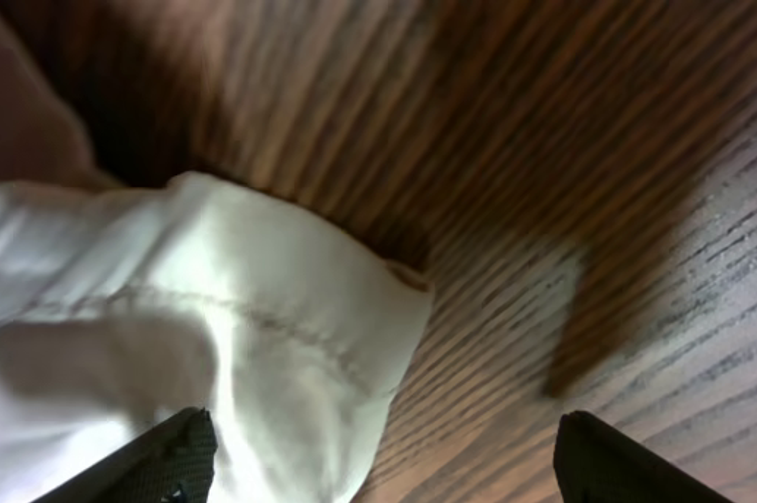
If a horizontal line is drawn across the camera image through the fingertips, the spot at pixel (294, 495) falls below it.
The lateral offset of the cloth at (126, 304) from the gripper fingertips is 5cm left.
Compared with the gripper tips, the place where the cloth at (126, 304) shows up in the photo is higher.
